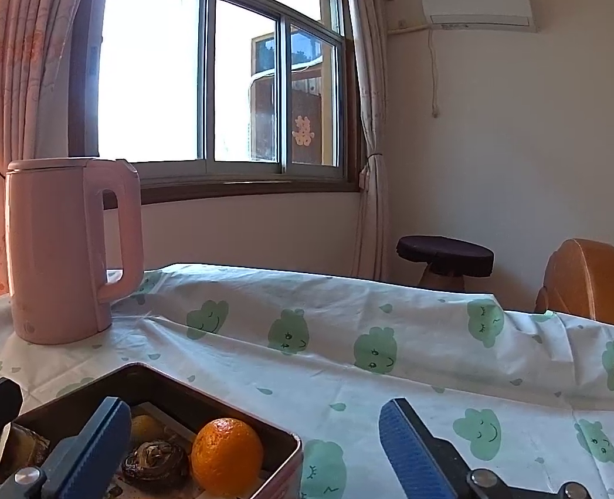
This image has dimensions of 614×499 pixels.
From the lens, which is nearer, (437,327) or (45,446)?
(45,446)

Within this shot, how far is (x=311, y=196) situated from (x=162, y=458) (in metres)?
1.883

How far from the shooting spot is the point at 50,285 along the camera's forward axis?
0.328 meters

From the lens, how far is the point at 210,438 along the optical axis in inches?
6.78

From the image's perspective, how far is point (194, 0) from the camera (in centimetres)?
130.8

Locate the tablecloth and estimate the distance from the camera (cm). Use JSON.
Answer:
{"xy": [426, 369], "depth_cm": 32.1}

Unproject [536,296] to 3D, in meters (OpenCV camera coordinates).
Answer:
(1.557, 0.244, 2.057)

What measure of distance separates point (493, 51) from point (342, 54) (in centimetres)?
106.5

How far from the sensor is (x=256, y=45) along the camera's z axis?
65.90 inches

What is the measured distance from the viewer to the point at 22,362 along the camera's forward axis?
10.96 inches

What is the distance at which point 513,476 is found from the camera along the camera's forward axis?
0.188 metres

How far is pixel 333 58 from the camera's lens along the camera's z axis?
7.138 ft

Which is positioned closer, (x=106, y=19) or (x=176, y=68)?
(x=106, y=19)

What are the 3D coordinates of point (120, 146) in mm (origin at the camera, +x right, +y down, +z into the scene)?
(-666, -406, 1168)

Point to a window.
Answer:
(220, 70)

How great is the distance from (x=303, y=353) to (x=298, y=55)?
204.8 cm

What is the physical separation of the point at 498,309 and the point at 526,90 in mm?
2324

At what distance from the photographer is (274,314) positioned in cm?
38.3

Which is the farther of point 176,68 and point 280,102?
point 280,102
